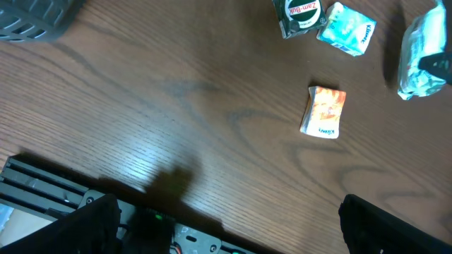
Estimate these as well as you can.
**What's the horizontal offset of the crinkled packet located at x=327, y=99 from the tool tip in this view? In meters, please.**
0.147 to the right

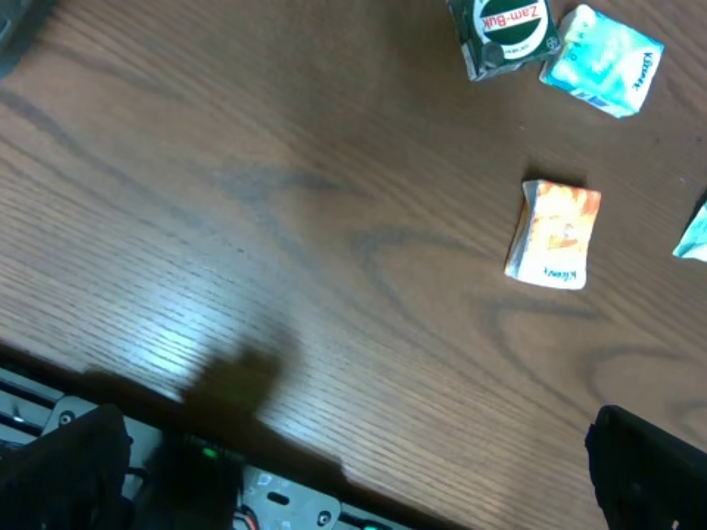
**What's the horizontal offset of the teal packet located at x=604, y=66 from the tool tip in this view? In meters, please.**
0.178 to the right

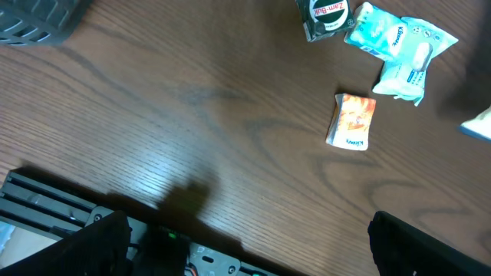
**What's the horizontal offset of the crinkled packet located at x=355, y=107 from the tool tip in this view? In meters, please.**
0.147 to the right

